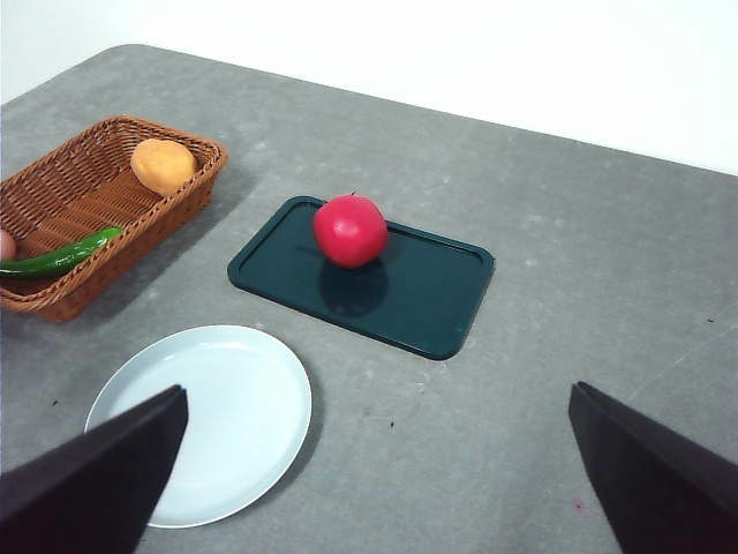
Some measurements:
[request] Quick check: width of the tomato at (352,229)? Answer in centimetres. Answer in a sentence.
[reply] The real width of the tomato at (352,229) is roughly 7.6 centimetres.
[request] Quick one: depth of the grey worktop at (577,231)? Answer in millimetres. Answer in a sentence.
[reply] The distance from the camera to the grey worktop at (577,231) is 627 millimetres.
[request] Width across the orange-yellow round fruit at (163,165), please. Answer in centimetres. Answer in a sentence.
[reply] Side to side, the width of the orange-yellow round fruit at (163,165) is about 7.5 centimetres.
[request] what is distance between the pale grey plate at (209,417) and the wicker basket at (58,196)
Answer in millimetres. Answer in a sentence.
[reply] The distance of the pale grey plate at (209,417) from the wicker basket at (58,196) is about 364 millimetres.
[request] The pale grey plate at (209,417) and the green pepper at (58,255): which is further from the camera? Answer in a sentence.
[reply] Of the pale grey plate at (209,417) and the green pepper at (58,255), the one with the larger depth is the green pepper.
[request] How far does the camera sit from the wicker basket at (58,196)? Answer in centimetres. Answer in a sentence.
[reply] In this image, the depth of the wicker basket at (58,196) is roughly 62.3 centimetres.
